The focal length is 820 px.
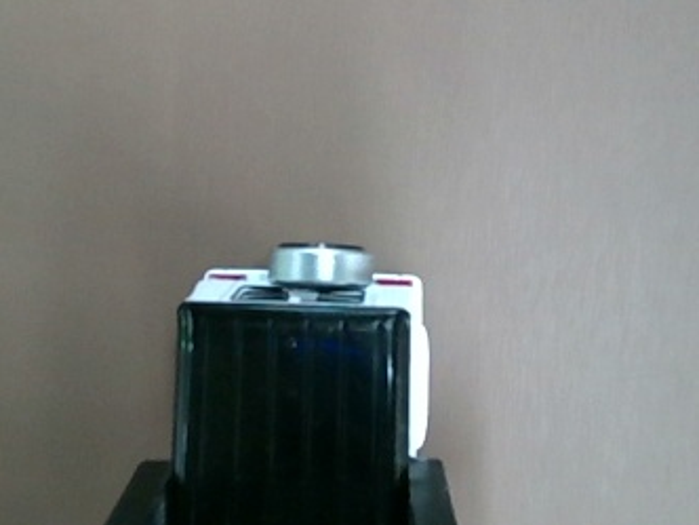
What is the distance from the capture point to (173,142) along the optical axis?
0.627ft

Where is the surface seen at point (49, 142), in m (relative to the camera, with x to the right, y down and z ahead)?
(-0.072, -0.029, 0.192)

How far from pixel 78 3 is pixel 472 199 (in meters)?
0.106

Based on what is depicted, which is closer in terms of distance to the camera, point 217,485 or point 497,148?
point 217,485

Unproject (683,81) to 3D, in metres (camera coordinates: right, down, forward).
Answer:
(0.077, -0.042, 0.187)

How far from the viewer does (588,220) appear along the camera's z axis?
0.187 m

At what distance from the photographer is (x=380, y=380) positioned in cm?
13.6

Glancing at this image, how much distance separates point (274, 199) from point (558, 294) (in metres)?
0.069

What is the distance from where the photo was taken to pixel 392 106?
18.9 centimetres

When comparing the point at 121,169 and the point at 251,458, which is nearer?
the point at 251,458

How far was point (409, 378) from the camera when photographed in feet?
0.455

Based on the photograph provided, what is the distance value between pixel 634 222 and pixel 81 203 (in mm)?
129

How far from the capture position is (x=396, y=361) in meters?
0.137

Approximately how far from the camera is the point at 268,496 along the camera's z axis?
0.450 feet

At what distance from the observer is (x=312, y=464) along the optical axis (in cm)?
13.7

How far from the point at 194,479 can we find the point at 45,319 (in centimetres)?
7.4

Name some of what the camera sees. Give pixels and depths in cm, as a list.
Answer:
- small silver disc [323, 264]: 14.2 cm

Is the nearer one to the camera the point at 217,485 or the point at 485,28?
the point at 217,485
